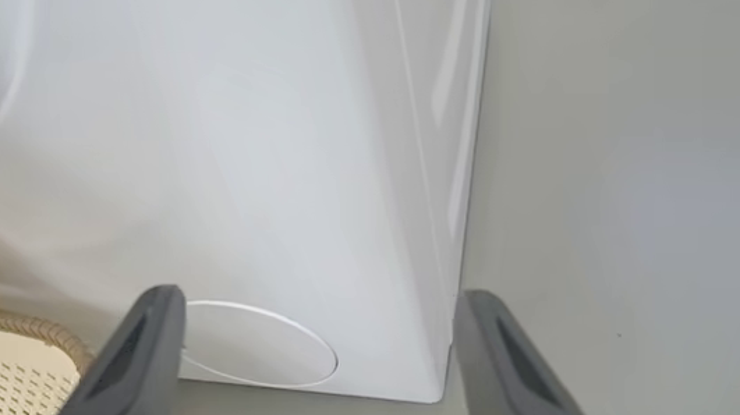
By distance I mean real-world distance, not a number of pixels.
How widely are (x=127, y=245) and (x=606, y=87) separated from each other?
40.9 centimetres

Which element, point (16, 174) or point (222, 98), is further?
point (16, 174)

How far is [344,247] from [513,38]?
1.297 feet

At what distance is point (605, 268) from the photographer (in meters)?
0.47

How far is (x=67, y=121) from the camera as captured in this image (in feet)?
0.84

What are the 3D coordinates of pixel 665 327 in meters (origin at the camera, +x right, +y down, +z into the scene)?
(0.181, 0.073, 0.440)

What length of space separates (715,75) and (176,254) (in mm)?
444

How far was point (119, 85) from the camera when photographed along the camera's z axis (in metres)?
0.23

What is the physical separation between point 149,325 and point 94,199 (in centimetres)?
22.9

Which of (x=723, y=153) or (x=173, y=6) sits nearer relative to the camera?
(x=173, y=6)

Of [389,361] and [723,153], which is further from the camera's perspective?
[723,153]

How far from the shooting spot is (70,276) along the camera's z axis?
366 mm

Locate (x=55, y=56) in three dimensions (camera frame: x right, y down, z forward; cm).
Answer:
(-10.8, -5.3, 22.7)

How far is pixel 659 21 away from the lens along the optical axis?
602mm

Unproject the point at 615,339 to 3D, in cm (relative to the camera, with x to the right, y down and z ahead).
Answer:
(15.2, 8.1, 44.3)

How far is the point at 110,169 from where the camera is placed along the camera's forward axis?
0.908 ft

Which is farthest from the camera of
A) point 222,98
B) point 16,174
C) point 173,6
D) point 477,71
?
point 477,71

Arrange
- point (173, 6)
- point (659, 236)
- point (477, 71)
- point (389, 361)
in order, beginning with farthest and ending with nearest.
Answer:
1. point (477, 71)
2. point (659, 236)
3. point (389, 361)
4. point (173, 6)

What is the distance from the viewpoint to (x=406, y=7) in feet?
0.82

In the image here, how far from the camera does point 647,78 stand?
0.57 meters

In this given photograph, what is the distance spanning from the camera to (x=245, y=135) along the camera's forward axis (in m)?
0.25

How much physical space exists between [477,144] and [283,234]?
299 mm

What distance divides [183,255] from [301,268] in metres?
0.06
